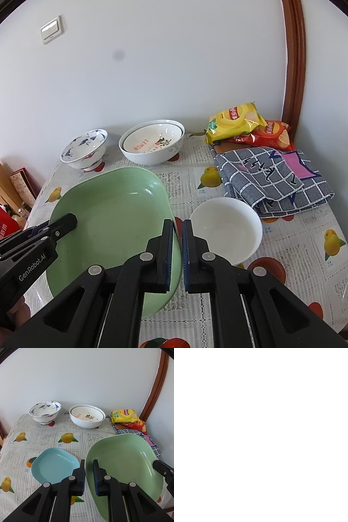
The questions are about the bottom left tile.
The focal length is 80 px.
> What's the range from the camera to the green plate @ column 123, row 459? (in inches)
Approx. 6 in.
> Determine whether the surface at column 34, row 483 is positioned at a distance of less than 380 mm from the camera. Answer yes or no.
Yes.
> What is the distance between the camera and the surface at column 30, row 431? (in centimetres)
Approx. 35 cm.
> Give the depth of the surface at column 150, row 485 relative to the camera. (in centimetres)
Approx. 10 cm.
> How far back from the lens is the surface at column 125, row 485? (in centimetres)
Approx. 7 cm.
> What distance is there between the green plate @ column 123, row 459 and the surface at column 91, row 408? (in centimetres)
Approx. 42 cm.
